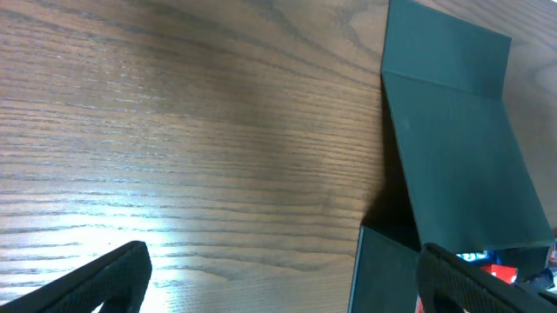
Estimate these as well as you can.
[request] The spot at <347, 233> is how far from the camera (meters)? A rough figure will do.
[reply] About 0.30m
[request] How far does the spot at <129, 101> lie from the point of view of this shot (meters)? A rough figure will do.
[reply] About 0.21m
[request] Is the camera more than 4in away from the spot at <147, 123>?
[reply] Yes
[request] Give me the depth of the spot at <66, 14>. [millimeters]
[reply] About 189mm
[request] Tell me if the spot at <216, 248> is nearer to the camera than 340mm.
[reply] Yes
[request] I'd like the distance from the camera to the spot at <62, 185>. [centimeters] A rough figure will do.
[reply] About 20cm
